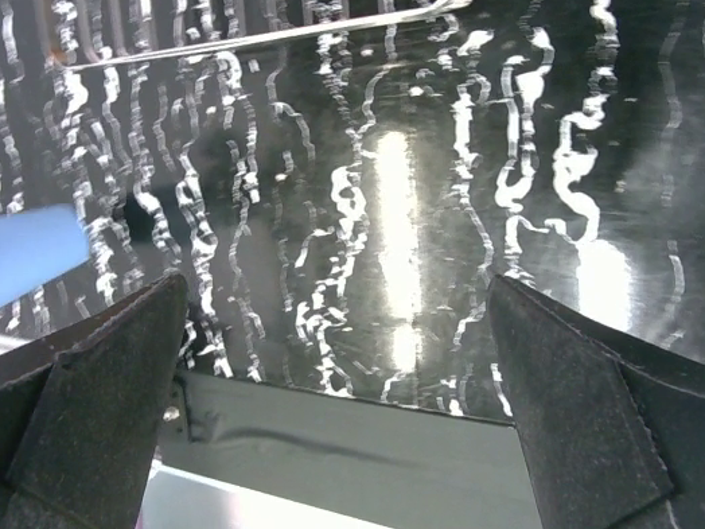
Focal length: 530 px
From the jaws, how far left or right is the light blue cup @ [27, 248] in millimeters? Leave out the unit. Count left as positive. -> +265
Checking: how far is the light blue cup @ [27, 248] from my camera right now in millimeters? Leave out the unit. -> 445
